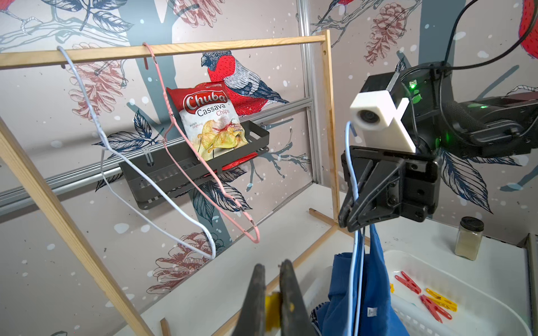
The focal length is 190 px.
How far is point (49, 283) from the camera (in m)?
0.456
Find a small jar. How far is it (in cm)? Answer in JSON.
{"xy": [471, 225], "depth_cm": 49.5}
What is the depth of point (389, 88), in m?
0.174
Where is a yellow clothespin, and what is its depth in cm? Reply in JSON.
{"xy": [438, 299], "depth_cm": 44.8}
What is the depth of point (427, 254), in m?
0.557
